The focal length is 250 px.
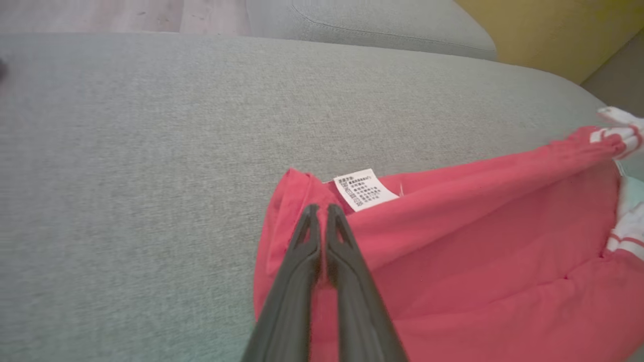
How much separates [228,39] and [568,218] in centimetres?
37.7

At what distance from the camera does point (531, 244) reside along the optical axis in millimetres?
181

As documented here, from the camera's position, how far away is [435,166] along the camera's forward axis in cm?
20.2

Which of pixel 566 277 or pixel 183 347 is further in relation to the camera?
pixel 566 277

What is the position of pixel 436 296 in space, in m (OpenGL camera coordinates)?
(0.069, -0.063, -0.146)

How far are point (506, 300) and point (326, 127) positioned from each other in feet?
0.569

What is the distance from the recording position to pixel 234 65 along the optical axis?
0.765 ft

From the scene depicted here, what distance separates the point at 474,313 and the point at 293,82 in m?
0.228

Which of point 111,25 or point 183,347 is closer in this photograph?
point 183,347

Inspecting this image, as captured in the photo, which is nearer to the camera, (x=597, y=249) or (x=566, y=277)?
(x=566, y=277)

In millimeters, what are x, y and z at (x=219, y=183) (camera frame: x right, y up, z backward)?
(-65, 6, -155)

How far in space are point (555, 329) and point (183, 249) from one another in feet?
0.751

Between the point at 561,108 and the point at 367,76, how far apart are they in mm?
309

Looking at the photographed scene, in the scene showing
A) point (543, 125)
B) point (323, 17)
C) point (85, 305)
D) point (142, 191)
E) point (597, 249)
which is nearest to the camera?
point (85, 305)

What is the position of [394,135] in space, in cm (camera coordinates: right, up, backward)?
(6.3, 4.9, -21.4)

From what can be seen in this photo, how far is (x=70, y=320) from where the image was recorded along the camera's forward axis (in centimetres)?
10.4

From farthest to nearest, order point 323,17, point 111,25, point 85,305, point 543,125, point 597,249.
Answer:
point 111,25 → point 323,17 → point 543,125 → point 597,249 → point 85,305

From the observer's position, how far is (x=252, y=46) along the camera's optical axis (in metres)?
0.265

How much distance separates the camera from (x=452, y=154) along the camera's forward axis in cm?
21.6

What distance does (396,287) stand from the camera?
144 millimetres

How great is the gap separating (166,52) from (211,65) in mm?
48

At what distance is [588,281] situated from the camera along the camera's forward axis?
17.2 centimetres

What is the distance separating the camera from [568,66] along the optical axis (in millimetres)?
607
